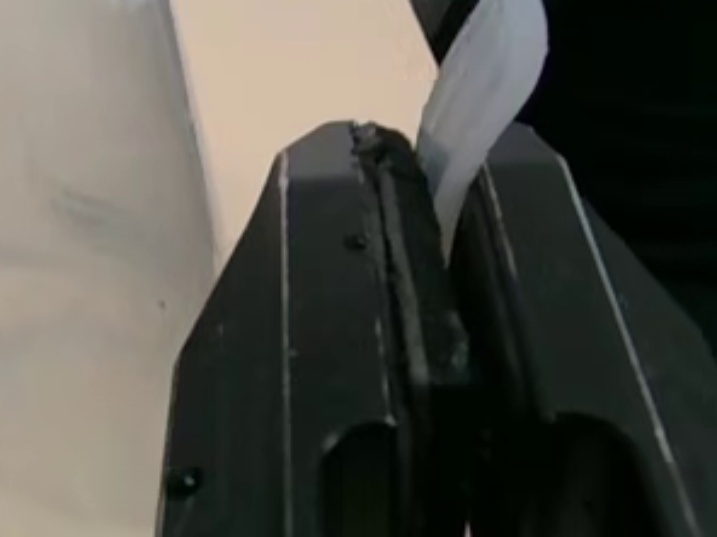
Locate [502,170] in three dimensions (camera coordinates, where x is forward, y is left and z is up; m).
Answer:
(0.073, -0.011, 0.008)

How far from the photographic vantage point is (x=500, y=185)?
7.1 centimetres

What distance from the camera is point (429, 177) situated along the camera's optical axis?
2.88 inches

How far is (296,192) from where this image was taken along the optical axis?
71mm

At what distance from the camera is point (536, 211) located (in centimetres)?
6.9

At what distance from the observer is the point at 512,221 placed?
0.068 m

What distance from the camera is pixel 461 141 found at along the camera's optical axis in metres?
0.074

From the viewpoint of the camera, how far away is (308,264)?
6.6 centimetres

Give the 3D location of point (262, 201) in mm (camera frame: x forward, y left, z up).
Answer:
(71, 7, 5)

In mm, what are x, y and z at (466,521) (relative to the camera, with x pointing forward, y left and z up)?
(66, -7, -17)

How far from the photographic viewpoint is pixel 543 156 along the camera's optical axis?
0.262 feet

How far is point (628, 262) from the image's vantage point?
6.7cm
